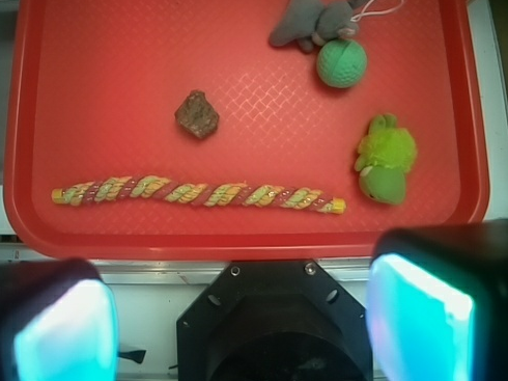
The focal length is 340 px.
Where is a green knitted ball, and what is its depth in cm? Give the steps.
Location: (341, 62)
Endpoints: (316, 64), (366, 64)
Size in pixels = 366 - 316 = 50 px
True size ≈ 4.1 cm
Depth = focal length · true size / size in pixels = 340 · 4.1 / 50 = 27.9 cm
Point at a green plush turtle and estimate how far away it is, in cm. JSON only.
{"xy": [386, 160], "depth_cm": 27.1}
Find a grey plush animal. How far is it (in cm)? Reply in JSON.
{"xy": [318, 17], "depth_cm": 29.0}
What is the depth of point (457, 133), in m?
0.300
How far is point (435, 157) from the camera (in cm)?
29.8
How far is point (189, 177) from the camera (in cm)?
29.4
